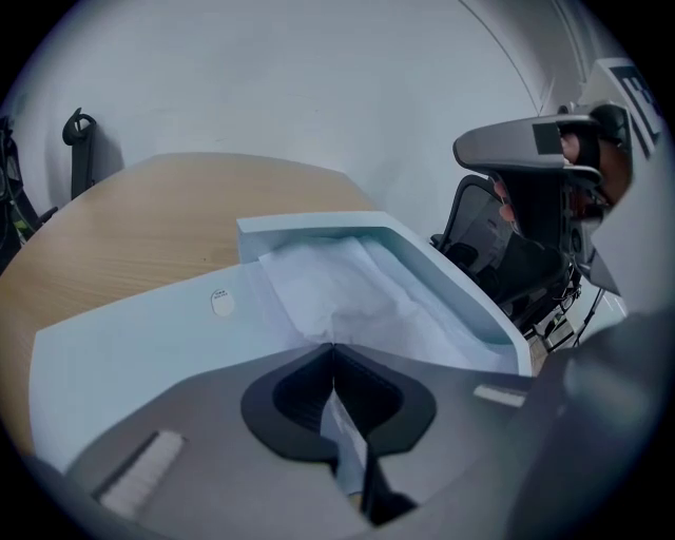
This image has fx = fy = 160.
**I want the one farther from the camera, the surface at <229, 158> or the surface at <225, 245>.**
The surface at <229, 158>

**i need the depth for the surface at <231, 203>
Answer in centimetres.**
About 26 cm

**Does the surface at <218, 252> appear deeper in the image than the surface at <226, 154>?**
No

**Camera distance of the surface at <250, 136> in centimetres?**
About 56 cm

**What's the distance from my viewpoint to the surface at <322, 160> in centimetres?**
About 72 cm

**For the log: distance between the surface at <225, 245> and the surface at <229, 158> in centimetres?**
About 60 cm

